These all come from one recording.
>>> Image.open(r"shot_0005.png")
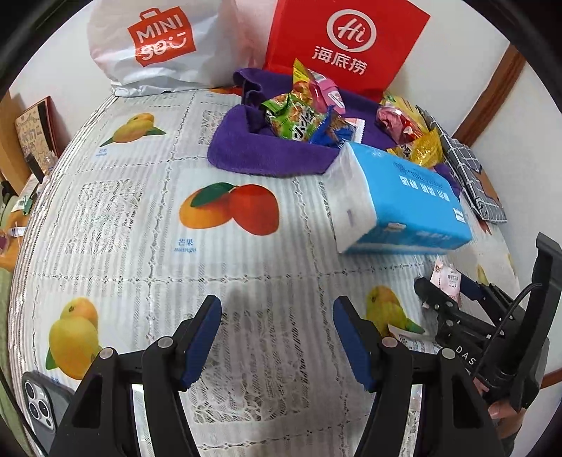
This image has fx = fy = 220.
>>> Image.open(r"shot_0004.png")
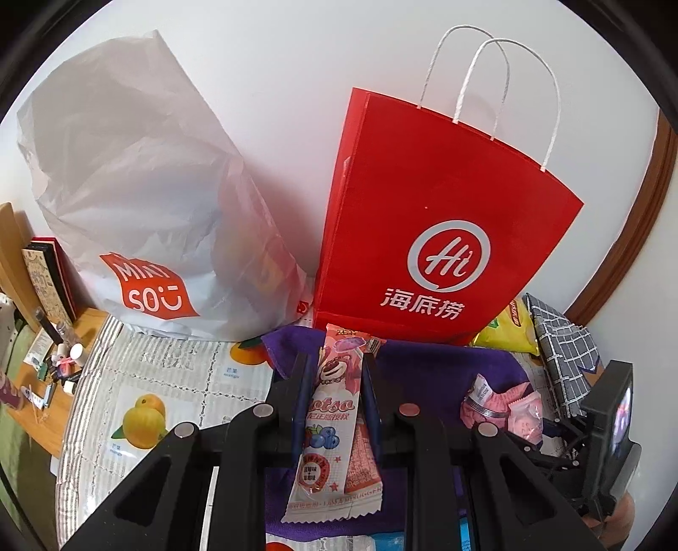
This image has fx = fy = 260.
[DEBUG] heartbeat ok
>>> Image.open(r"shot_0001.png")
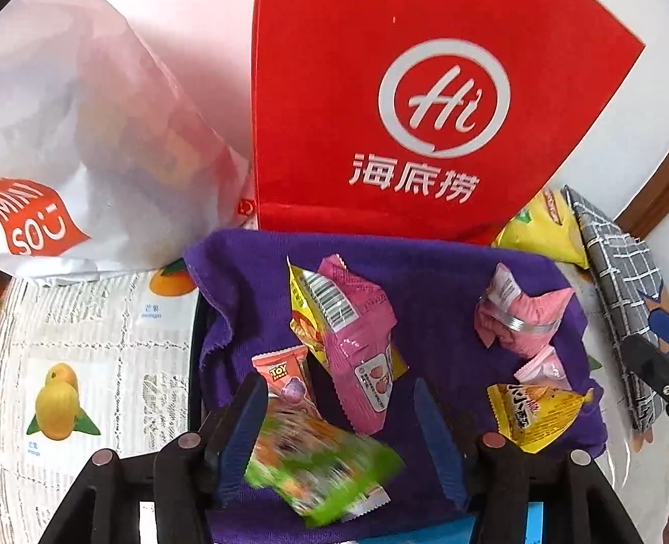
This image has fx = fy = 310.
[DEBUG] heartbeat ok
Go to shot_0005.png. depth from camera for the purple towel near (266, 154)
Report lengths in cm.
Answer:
around 17.6 cm
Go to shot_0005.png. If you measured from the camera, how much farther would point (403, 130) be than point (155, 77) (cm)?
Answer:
around 5.6 cm
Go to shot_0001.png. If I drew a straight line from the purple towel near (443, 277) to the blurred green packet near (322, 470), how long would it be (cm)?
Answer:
around 19.5 cm
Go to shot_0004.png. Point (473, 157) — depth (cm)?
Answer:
around 15.1 cm
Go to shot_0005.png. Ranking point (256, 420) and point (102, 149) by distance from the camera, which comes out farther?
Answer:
point (102, 149)
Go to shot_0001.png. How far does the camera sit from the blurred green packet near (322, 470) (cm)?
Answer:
around 13.0 cm
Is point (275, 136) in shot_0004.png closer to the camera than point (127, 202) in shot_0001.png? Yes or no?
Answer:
no
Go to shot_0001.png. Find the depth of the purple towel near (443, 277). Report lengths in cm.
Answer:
around 26.7 cm
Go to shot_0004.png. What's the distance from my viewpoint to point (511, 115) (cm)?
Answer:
around 21.7 cm
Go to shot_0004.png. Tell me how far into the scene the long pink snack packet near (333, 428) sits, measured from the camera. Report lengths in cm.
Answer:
around 8.7 cm
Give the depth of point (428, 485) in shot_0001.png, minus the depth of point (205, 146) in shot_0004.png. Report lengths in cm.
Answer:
3.4 cm
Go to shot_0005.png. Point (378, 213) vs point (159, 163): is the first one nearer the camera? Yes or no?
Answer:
yes
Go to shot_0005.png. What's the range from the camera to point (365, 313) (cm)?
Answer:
around 15.6 cm
